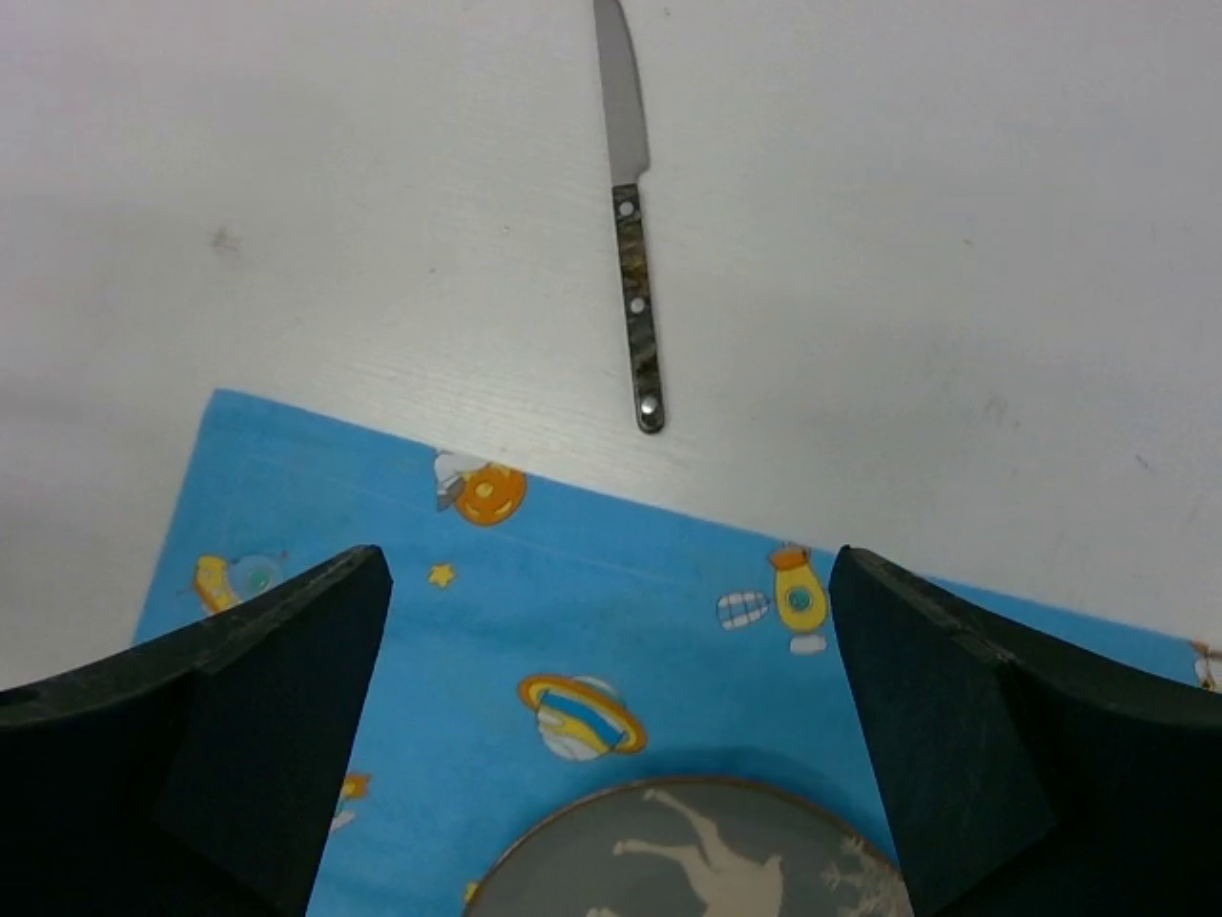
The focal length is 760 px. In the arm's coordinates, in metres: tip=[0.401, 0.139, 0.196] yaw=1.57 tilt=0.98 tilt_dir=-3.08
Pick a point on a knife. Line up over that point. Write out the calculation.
Knife: pixel (617, 58)
Going straight down, the gripper lands at: (646, 554)
Error right in the image ≈ -0.011 m
Error up in the image ≈ 0.234 m
Image right, in the arm's axes = (cos(yaw), sin(yaw)) = (cos(1.57), sin(1.57)) = (0.001, 1.000)
Image up, in the arm's axes = (-sin(yaw), cos(yaw)) = (-1.000, 0.001)
Move = error right × image right + error up × image up = -0.011 × (0.001, 1.000) + 0.234 × (-1.000, 0.001) = (-0.234, -0.011) m
Target = tip + move = (0.401, 0.139) + (-0.234, -0.011) = (0.167, 0.128) m
Distance to move = √((-0.234)² + (-0.011)²) = 0.234 m
Lined up already (within 0.02 m)? 0.234 ≥ 0.02, so no
